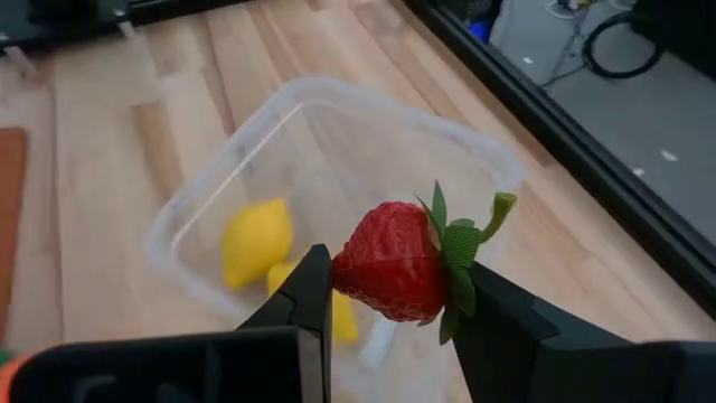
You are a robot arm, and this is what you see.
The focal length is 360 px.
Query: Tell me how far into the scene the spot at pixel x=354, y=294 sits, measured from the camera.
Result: Roughly 10.1 cm.
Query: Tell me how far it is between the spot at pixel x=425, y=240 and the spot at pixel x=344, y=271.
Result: Roughly 2.3 cm.
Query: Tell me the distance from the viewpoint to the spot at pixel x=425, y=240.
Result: Roughly 9.4 cm.
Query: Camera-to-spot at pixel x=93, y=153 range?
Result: Roughly 30.7 cm.
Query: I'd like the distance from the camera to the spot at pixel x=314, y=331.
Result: Roughly 6.0 cm.
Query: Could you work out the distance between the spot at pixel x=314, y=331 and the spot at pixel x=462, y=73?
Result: Roughly 36.8 cm.
